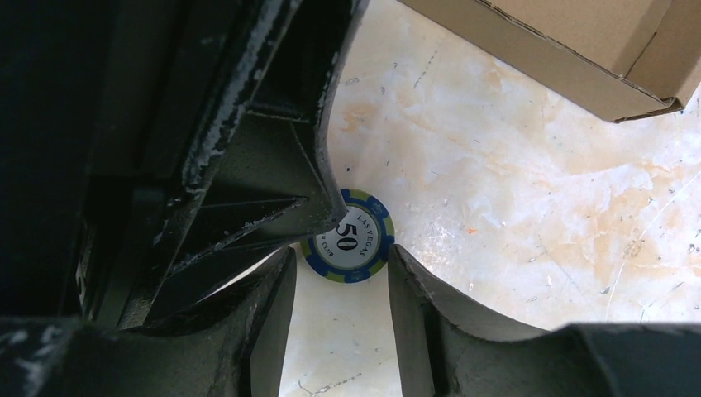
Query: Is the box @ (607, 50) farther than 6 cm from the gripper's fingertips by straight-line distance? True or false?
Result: true
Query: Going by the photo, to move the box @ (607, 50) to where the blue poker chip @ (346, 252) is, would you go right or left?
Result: left
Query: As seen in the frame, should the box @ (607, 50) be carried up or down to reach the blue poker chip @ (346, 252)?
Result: down
